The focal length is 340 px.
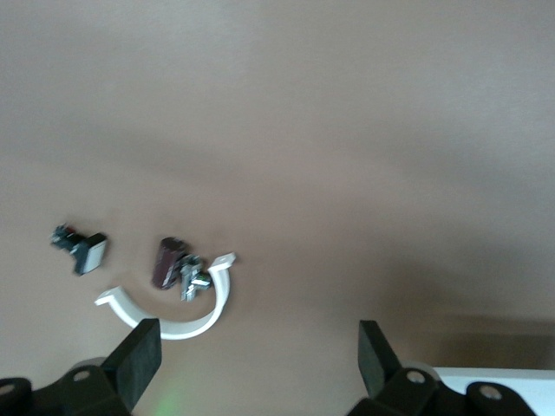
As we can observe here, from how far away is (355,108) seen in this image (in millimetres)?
337

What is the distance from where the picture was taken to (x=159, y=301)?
455mm

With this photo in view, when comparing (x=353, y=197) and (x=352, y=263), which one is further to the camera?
(x=352, y=263)

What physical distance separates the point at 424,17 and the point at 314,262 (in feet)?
0.90

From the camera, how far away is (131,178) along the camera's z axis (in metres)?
0.39

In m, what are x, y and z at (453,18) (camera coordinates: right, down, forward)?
(0.156, -0.174, 0.300)

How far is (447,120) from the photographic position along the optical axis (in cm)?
33.2

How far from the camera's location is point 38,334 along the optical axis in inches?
19.69

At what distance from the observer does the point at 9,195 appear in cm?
41.7

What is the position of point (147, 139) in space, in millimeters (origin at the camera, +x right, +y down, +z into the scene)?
(-147, -81, 372)

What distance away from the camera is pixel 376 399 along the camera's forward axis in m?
0.09

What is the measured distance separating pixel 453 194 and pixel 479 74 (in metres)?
0.12

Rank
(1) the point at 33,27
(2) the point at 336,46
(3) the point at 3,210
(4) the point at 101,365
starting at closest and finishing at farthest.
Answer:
(4) the point at 101,365 < (2) the point at 336,46 < (1) the point at 33,27 < (3) the point at 3,210

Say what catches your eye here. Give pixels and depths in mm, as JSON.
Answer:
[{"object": "small white-faced switch", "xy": [86, 251], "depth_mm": 404}, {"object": "white C-shaped clamp", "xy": [190, 330], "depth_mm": 447}, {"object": "metal screw", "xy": [192, 278], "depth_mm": 413}]

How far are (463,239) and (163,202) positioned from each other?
0.35 metres

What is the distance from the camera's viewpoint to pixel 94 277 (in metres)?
0.45

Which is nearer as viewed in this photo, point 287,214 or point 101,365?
point 101,365

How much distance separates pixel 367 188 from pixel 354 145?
0.164ft
